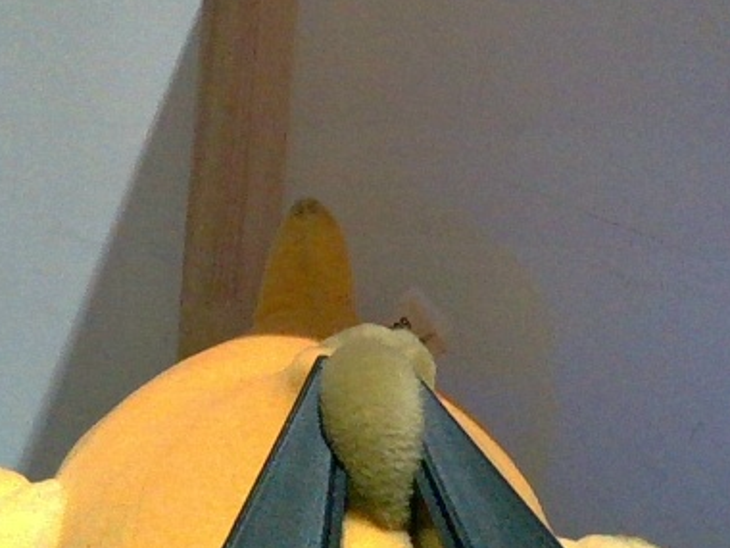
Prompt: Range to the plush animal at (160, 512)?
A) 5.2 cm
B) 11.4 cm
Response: B)

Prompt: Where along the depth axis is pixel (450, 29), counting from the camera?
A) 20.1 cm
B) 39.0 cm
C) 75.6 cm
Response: B)

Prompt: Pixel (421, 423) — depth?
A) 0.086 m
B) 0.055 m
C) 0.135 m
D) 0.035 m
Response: A)

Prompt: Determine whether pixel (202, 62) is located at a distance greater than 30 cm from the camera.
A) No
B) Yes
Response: B)

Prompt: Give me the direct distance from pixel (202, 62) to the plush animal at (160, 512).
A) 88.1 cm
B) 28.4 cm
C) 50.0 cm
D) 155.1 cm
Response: B)

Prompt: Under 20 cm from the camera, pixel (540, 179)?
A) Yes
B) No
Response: B)

